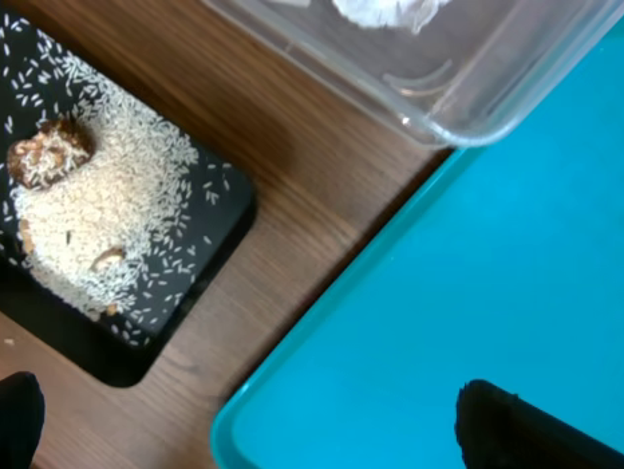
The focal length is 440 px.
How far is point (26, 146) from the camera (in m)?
0.297
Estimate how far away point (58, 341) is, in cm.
31.6
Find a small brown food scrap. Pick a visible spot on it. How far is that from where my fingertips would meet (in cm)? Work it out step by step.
Where the fingertips would meet: at (246, 396), depth ≈ 9.5 cm
Small brown food scrap: at (46, 156), depth ≈ 29.0 cm
Ahead = object depth − fingertip depth = 29.0 − 9.5 = 19.5 cm
Right of the fingertips ≈ -13.6 cm
Down from the fingertips ≈ -9.2 cm
Distance = √(ahead² + right² + down²) = √(19.5² + (-13.6)² + (-9.2)²) = 25.5 cm
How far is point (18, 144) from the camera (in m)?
0.302
